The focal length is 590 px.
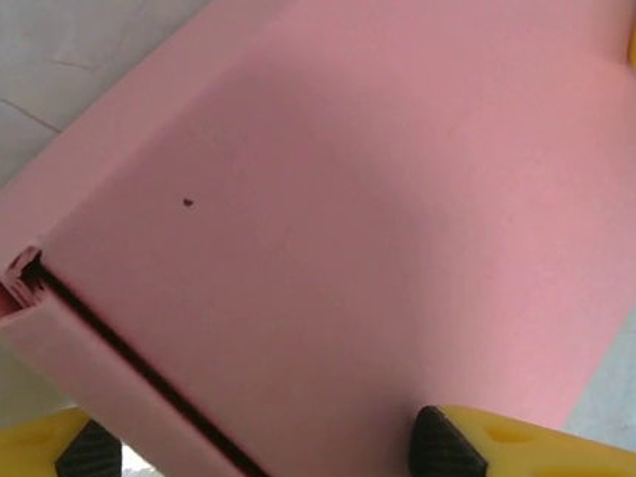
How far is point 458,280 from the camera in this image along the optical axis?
96mm

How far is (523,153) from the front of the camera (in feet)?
0.334

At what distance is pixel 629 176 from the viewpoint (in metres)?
0.128

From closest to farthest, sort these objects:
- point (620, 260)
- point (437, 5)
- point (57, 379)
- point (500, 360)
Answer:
1. point (57, 379)
2. point (437, 5)
3. point (500, 360)
4. point (620, 260)

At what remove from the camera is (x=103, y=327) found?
6.3cm

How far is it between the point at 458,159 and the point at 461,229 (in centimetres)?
1.1

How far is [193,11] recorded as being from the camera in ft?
0.336

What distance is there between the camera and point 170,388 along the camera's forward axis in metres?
0.068

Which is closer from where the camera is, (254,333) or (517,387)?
(254,333)

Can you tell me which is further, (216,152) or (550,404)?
(550,404)

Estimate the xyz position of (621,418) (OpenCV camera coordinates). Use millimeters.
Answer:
(119, 71, 244)

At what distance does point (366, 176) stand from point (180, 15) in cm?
4.8

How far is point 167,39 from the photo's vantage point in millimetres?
100

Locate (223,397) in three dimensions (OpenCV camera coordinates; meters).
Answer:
(-0.012, 0.020, 0.073)

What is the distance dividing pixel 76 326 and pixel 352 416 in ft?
0.142

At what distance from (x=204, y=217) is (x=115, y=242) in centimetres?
1.1

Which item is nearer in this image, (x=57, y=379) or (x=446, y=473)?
(x=57, y=379)

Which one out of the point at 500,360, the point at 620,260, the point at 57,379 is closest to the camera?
the point at 57,379

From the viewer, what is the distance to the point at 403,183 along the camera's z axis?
0.279 feet

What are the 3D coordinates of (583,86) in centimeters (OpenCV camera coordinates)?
(4.8, -2.8, 11.0)

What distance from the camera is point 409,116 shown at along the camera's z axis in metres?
0.084

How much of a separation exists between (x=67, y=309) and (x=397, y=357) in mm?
50

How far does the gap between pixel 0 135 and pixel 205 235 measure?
0.043m
